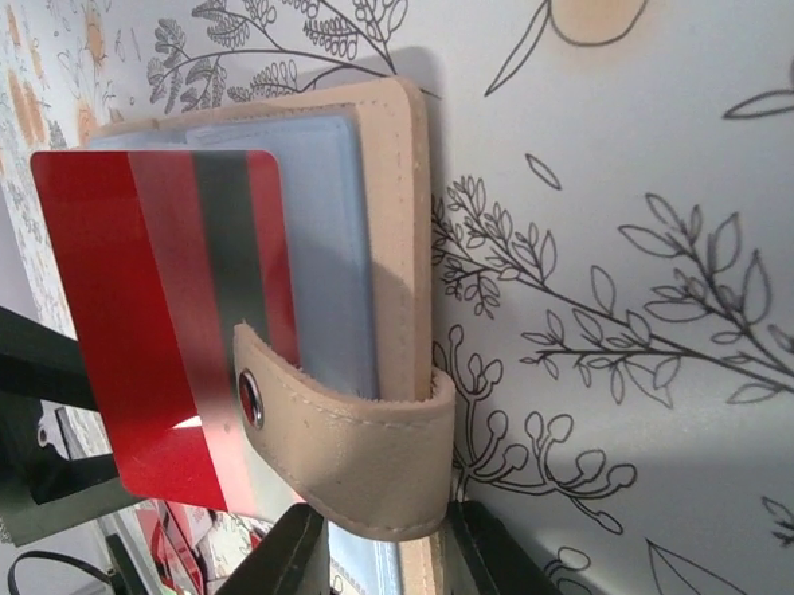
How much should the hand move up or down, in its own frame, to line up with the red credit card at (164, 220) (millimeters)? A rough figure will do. 43 up
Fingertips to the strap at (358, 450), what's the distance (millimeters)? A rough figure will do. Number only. 25
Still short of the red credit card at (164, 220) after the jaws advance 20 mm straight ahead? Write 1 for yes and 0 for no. 1
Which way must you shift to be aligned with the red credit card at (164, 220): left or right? left
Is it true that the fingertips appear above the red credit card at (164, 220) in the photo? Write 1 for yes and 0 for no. 0
